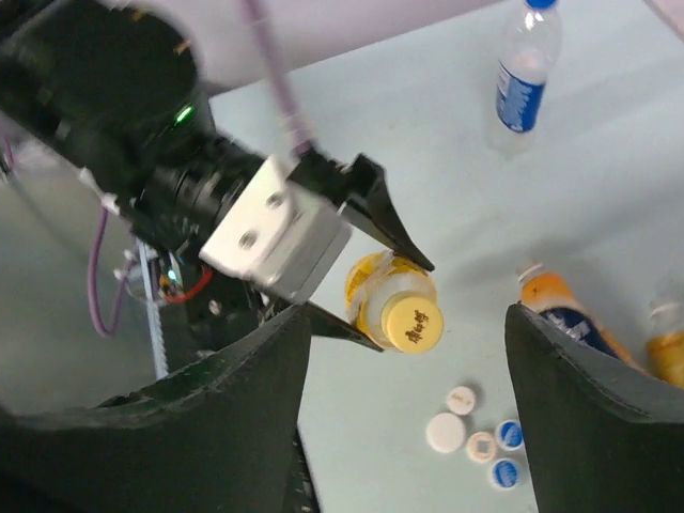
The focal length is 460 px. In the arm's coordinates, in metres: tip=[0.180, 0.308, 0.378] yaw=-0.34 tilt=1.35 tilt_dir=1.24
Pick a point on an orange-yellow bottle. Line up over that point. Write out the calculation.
Orange-yellow bottle: at (546, 296)
Spot straight below the gripper: (427, 431)
Error right in the picture: about 0.127 m
Error up in the picture: about 0.123 m
Picture right, in the arm's axes = (cos(yaw), sin(yaw)) = (cos(-0.34), sin(-0.34)) = (0.943, -0.333)
Picture up, in the arm's axes = (-sin(yaw), cos(yaw)) = (0.333, 0.943)
Move = error right * picture right + error up * picture up = 0.127 * (0.943, -0.333) + 0.123 * (0.333, 0.943) = (0.161, 0.074) m
Target = tip + move = (0.180, 0.308) + (0.161, 0.074) = (0.341, 0.382) m
Distance to move = sqrt(0.161^2 + 0.074^2) = 0.177 m
Lined up to begin with (within 0.02 m)? 0.177 >= 0.02, so no
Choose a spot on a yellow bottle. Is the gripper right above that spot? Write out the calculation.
Yellow bottle: at (389, 323)
Spot straight below the gripper: (427, 431)
Error right in the picture: about -0.012 m
Error up in the picture: about 0.022 m
Picture right, in the arm's axes = (cos(yaw), sin(yaw)) = (cos(-0.34), sin(-0.34)) = (0.943, -0.333)
Picture up, in the arm's axes = (-sin(yaw), cos(yaw)) = (0.333, 0.943)
Move = error right * picture right + error up * picture up = -0.012 * (0.943, -0.333) + 0.022 * (0.333, 0.943) = (-0.004, 0.025) m
Target = tip + move = (0.180, 0.308) + (-0.004, 0.025) = (0.176, 0.333) m
Distance to move = sqrt((-0.004)^2 + 0.025^2) = 0.025 m
Lined up (within 0.02 m)? 0.025 >= 0.02, so no
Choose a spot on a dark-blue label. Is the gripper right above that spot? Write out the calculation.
Dark-blue label: at (518, 102)
Spot straight below the gripper: (427, 431)
Error right in the picture: about 0.115 m
Error up in the picture: about 0.339 m
Picture right, in the arm's axes = (cos(yaw), sin(yaw)) = (cos(-0.34), sin(-0.34)) = (0.943, -0.333)
Picture up, in the arm's axes = (-sin(yaw), cos(yaw)) = (0.333, 0.943)
Move = error right * picture right + error up * picture up = 0.115 * (0.943, -0.333) + 0.339 * (0.333, 0.943) = (0.221, 0.281) m
Target = tip + move = (0.180, 0.308) + (0.221, 0.281) = (0.401, 0.589) m
Distance to move = sqrt(0.221^2 + 0.281^2) = 0.357 m
Lined up (within 0.02 m)? 0.357 >= 0.02, so no
